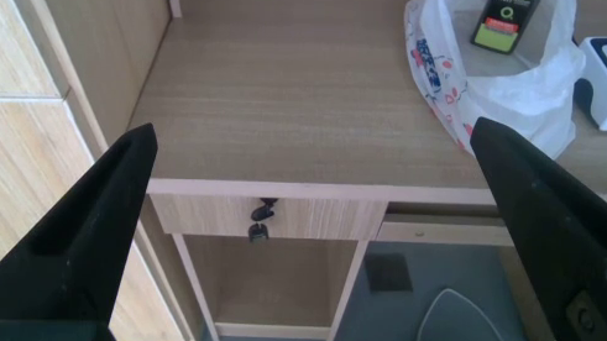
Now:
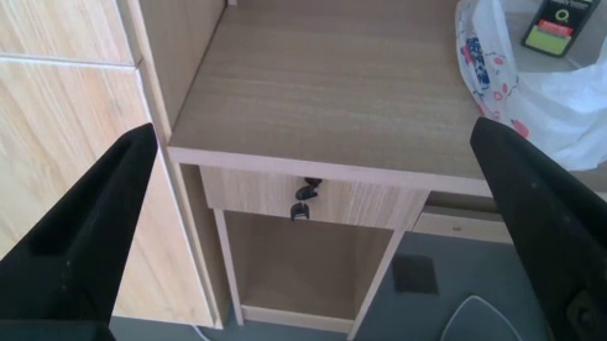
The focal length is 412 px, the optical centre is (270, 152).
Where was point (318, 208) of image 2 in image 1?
[277, 226]
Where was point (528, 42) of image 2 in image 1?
[477, 40]
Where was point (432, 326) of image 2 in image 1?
[408, 324]
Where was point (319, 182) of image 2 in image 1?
[275, 201]
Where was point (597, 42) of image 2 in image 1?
[541, 39]
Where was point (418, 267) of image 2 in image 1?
[391, 265]
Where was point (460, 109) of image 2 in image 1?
[414, 114]
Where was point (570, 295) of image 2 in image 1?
on the gripper
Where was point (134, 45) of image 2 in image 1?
[58, 75]
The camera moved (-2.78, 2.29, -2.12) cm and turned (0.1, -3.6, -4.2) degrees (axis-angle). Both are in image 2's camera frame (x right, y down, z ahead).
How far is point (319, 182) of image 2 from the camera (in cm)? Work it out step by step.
In image 1: (275, 201)
Lens distortion: small
With the camera's turn undone = (275, 201) rotated by (-0.1, 3.6, 4.2) degrees = (297, 203)
Parallax in x = 297 − 319 = -22 px
Pixels from centre = 297 − 270 = 27 px
Depth = (focal length × move right − pixels from centre × move ahead) ÷ parallax = (412 × (-2.78) − 27 × (-2.12)) ÷ (-22) = (-1145.36 − (-57.24)) ÷ (-22) = -1088.12 ÷ (-22) = 49.5 cm
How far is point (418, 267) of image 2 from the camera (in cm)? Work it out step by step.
In image 1: (391, 265)
Lens distortion: small
With the camera's turn undone = (391, 265) rotated by (-0.1, 3.6, 4.2) degrees = (411, 278)
Parallax in y = 278 − 267 = 11 px
Pixels from centre = 278 − 152 = 126 px
Depth = (focal length × move down − pixels from centre × move ahead) ÷ parallax = (412 × 2.29 − 126 × (-2.12)) ÷ 11 = (943.48 − (-267.12)) ÷ 11 = 1210.6 ÷ 11 = 110.1 cm
